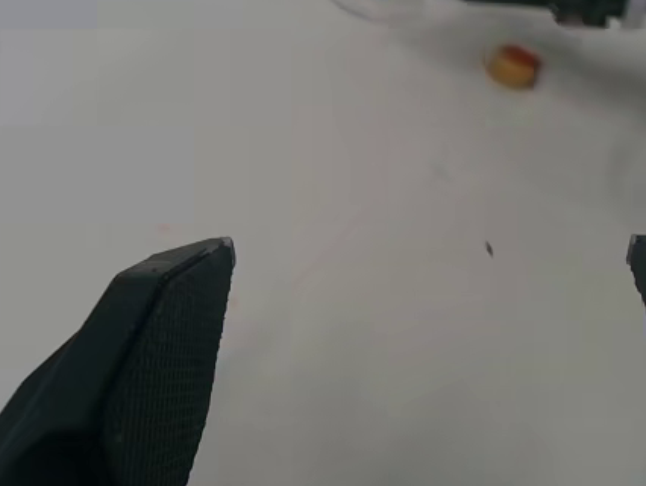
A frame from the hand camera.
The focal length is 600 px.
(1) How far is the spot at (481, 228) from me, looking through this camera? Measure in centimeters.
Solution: About 25.3 centimeters from the camera.
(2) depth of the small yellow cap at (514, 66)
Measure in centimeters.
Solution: 32.2 centimeters, roughly.
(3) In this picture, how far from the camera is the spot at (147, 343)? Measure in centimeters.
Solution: Maybe 7.2 centimeters.
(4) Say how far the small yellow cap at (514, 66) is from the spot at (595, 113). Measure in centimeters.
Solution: I'd say 5.4 centimeters.
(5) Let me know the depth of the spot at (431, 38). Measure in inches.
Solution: 13.5 inches or so.
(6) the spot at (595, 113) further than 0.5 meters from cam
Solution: no
